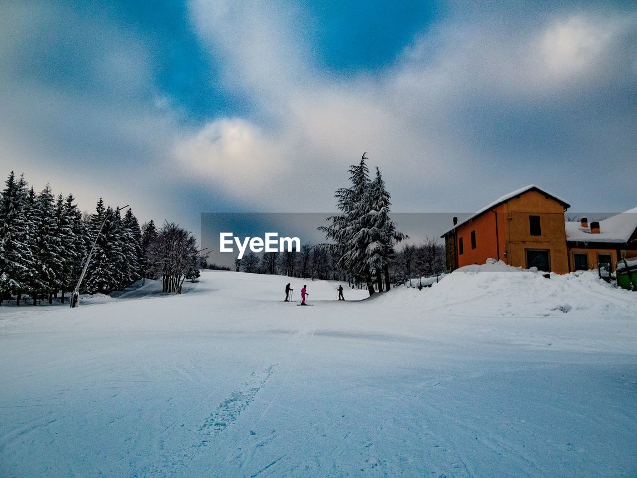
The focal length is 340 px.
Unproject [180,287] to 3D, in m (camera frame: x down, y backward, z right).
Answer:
(5.87, -39.38, -16.44)

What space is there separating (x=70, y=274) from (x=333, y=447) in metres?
42.3

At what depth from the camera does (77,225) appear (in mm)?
38408

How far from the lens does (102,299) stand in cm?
3371

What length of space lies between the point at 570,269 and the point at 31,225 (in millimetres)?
44868

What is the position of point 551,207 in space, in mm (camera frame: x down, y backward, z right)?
(-2170, -24400, 16429)

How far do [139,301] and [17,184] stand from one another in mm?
17948

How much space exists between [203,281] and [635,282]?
48248 mm

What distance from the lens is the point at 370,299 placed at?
24751 millimetres

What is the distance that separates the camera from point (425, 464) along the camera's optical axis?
2673 mm

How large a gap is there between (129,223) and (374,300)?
145 feet

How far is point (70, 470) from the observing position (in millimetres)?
2450

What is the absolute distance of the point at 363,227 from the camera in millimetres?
25103

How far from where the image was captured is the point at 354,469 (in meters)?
2.57

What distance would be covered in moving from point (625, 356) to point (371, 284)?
19.7m

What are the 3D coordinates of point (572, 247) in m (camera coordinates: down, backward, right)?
(0.67, -24.42, 17.96)

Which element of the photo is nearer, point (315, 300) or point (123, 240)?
point (315, 300)

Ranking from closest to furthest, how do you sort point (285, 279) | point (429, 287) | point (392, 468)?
point (392, 468) → point (429, 287) → point (285, 279)

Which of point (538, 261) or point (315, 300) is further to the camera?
point (315, 300)

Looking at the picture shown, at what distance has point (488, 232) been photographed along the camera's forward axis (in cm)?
2517

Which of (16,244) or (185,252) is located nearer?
(16,244)

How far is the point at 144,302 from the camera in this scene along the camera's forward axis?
21051 millimetres

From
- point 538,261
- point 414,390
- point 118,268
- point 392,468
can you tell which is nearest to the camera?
point 392,468
